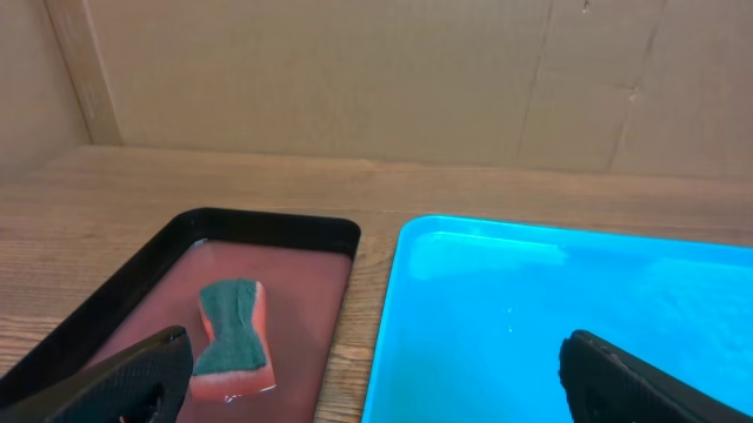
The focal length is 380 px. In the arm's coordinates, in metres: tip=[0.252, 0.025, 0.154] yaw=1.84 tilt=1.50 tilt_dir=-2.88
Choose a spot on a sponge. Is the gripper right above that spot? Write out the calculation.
Sponge: at (234, 329)
Spot straight below the gripper: below the picture
Offset right in the picture ≈ -0.096 m
Offset up in the picture ≈ 0.128 m
Picture right, in the arm's axes = (cos(yaw), sin(yaw)) = (cos(1.84), sin(1.84)) = (-0.266, 0.964)
Picture up, in the arm's axes = (-sin(yaw), cos(yaw)) = (-0.964, -0.266)
Move = offset right · picture right + offset up · picture up = -0.096 · (-0.266, 0.964) + 0.128 · (-0.964, -0.266) = (-0.098, -0.127) m
New position = tip + move = (0.252, 0.025) + (-0.098, -0.127) = (0.154, -0.102) m
Distance to move = √((-0.098)² + (-0.127)²) = 0.160 m
Lined up (within 0.02 m)? 0.160 ≥ 0.02, so no
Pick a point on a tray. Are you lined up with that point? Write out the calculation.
Tray: at (471, 282)
Spot straight below the gripper: below the picture
Offset right in the picture ≈ 0.095 m
Offset up in the picture ≈ 0.214 m
Picture right, in the arm's axes = (cos(yaw), sin(yaw)) = (cos(1.84), sin(1.84)) = (-0.266, 0.964)
Picture up, in the arm's axes = (-sin(yaw), cos(yaw)) = (-0.964, -0.266)
Move = offset right · picture right + offset up · picture up = 0.095 · (-0.266, 0.964) + 0.214 · (-0.964, -0.266) = (-0.232, 0.035) m
New position = tip + move = (0.252, 0.025) + (-0.232, 0.035) = (0.020, 0.060) m
Distance to move = √((-0.232)² + 0.035²) = 0.235 m
Lined up (within 0.02 m)? 0.235 ≥ 0.02, so no
